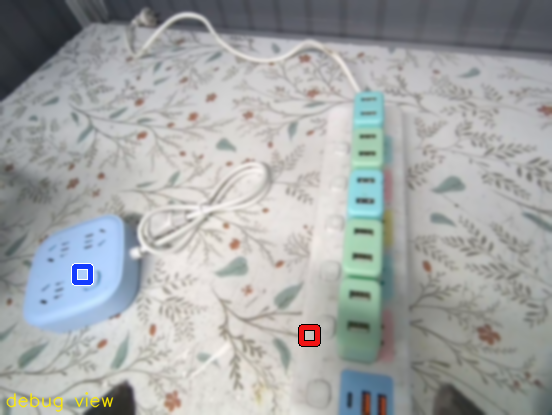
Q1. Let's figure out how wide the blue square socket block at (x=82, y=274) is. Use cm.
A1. 10.3 cm

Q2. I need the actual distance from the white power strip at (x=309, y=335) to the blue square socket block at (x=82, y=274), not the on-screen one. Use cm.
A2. 22.2 cm

